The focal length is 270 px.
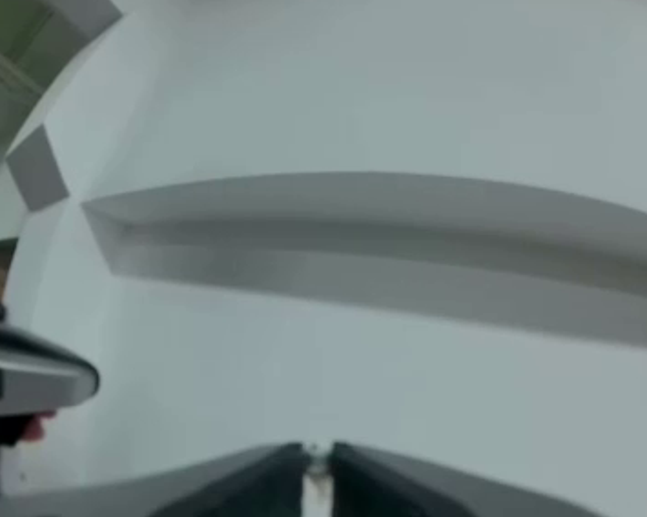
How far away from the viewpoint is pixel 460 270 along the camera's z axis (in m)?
0.43

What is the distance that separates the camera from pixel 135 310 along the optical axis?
0.60m

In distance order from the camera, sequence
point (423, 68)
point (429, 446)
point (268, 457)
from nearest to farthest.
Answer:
point (268, 457) → point (429, 446) → point (423, 68)

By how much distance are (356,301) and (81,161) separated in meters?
0.76

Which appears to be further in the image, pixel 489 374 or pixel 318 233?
pixel 318 233

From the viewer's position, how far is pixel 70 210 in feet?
1.79

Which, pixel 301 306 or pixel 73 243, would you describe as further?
pixel 73 243

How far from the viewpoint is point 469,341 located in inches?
15.37

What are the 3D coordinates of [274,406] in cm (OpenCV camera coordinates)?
(-8.7, 25.9, 43.0)

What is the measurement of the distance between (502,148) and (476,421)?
0.39 meters

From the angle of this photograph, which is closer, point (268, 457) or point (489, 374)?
point (268, 457)

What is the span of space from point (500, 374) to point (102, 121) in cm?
106.2

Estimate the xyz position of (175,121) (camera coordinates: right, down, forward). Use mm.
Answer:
(-310, -307, 538)

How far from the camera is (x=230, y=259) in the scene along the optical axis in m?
0.56

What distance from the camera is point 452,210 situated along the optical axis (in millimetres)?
394

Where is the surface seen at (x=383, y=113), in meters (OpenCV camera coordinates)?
(0.086, -0.211, 0.385)

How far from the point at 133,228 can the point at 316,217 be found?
0.55m

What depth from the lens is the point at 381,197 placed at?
1.330 feet

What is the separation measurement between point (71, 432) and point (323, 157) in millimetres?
905

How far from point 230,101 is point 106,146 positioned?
1.361 ft

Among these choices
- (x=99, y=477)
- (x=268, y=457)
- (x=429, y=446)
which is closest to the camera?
(x=268, y=457)

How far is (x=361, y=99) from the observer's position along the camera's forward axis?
408mm

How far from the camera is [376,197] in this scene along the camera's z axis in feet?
1.34
